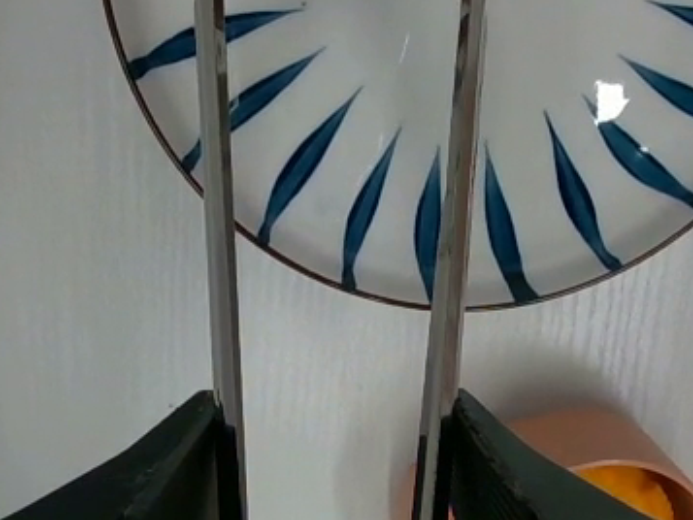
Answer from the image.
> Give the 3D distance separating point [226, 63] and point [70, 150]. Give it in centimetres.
5.6 centimetres
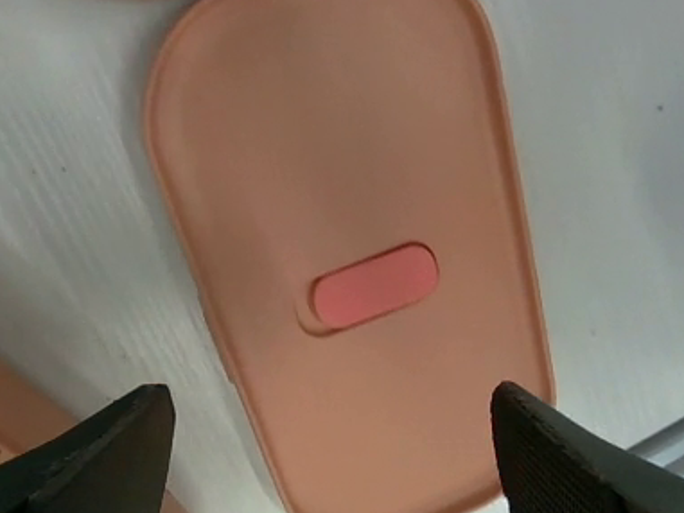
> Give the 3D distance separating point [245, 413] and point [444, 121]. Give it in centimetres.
11.0 centimetres
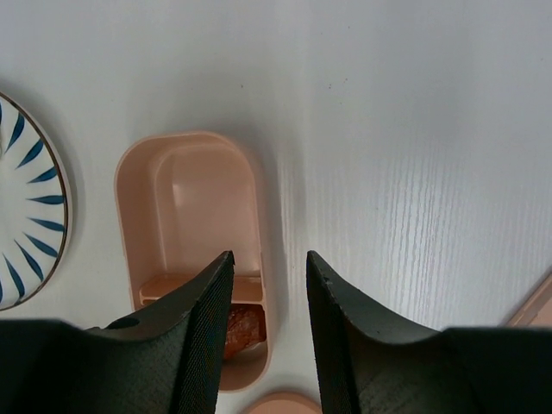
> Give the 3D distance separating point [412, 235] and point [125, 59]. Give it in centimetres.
25.6 centimetres
